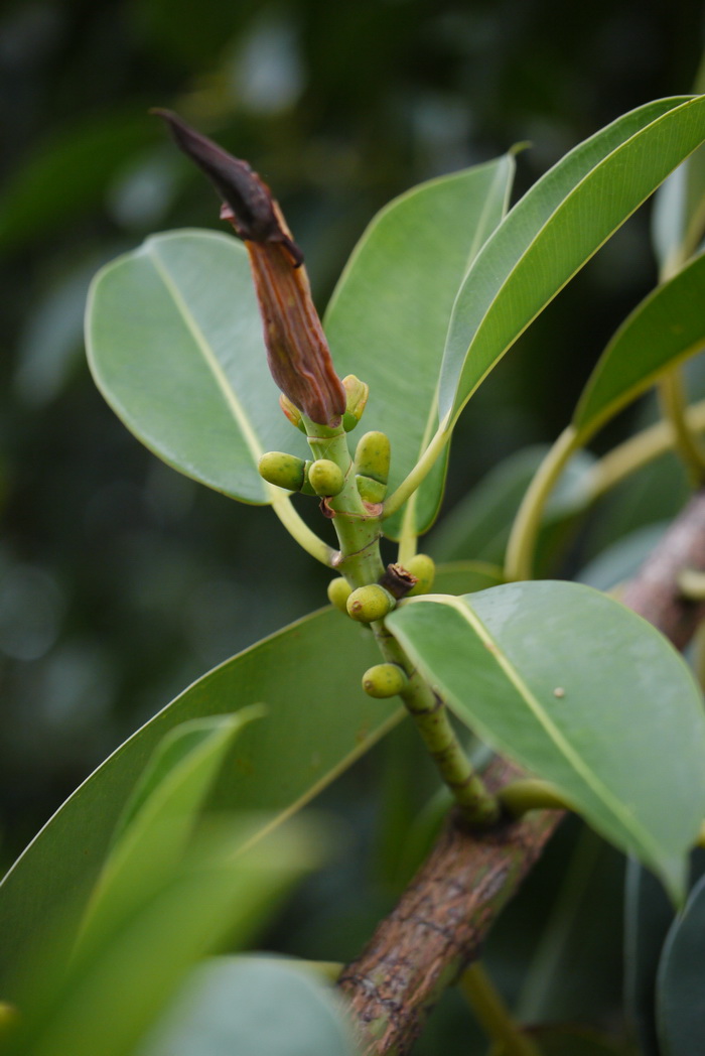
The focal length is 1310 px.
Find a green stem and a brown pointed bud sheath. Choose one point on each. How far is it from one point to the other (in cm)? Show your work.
Green stem: pixel (368, 572), depth ≈ 31.8 cm
Brown pointed bud sheath: pixel (272, 278), depth ≈ 28.3 cm
Difference across the image ≈ 6.8 cm
Depth difference = 31.8 - 28.3 = 3.5 cm
Total distance = √(difference across the image² + depth difference²) = √(6.8² + 3.5²) = 7.6 cm
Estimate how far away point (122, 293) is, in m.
0.413
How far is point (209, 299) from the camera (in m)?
0.416
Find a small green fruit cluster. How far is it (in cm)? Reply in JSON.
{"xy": [302, 474], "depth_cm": 32.1}
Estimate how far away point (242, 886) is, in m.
0.238
